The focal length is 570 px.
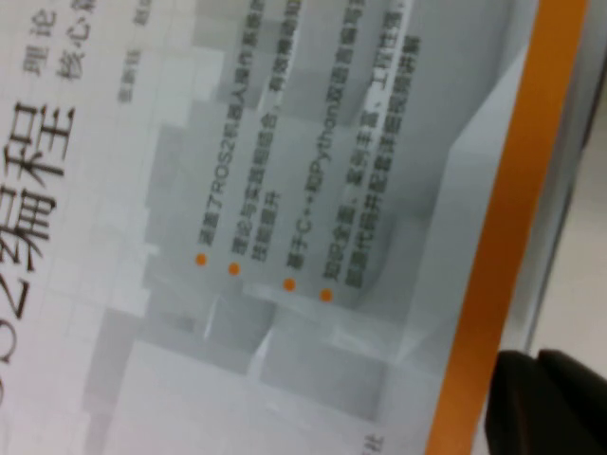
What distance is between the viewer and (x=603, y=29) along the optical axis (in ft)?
0.515

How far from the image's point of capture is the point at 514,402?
3.91 inches

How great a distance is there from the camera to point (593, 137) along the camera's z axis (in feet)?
0.638

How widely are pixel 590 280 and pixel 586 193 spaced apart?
1.14 inches

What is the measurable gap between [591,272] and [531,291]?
1.90 inches

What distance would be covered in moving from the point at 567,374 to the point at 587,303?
0.103 m

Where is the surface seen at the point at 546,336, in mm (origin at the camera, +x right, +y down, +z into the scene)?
(83, 33, 196)

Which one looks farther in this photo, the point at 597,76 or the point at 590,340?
the point at 590,340

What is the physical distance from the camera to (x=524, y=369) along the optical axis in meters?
0.104

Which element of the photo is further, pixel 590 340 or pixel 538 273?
pixel 590 340

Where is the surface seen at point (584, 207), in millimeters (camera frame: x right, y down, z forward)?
(95, -11, 194)

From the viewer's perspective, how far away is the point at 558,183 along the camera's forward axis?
15.7 centimetres

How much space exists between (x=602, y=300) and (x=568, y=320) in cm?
1.2

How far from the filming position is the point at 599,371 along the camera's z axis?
191mm

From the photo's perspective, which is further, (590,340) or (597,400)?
(590,340)

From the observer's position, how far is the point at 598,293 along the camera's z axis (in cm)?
19.2

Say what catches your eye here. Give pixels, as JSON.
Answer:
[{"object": "book", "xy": [285, 238]}]

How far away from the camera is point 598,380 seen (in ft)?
0.330
